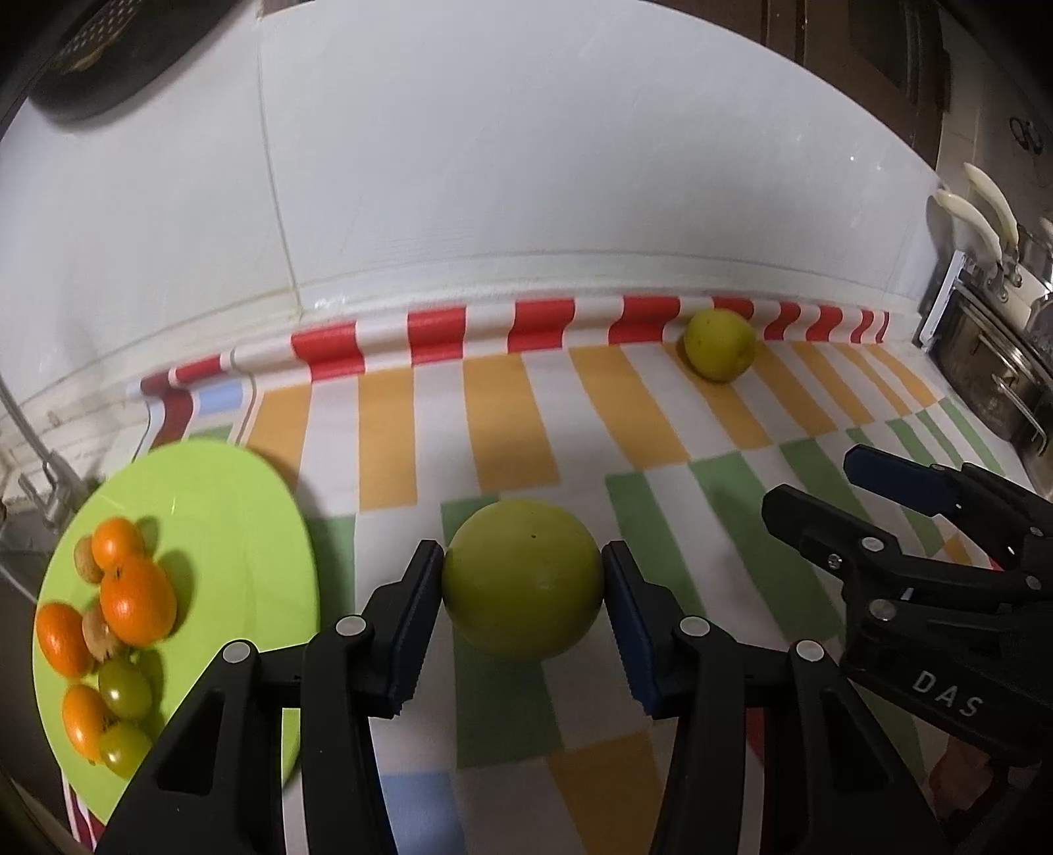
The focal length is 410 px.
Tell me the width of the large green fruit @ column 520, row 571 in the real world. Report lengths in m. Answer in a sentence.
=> Side to side, the width of the large green fruit @ column 520, row 571 is about 0.042 metres.
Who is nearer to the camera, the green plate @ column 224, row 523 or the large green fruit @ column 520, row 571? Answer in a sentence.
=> Comparing the green plate @ column 224, row 523 and the large green fruit @ column 520, row 571, the smaller distance from the camera belongs to the large green fruit.
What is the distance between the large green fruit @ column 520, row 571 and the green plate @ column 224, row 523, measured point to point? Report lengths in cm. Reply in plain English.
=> Straight-line distance, the large green fruit @ column 520, row 571 to the green plate @ column 224, row 523: 15.4 centimetres.
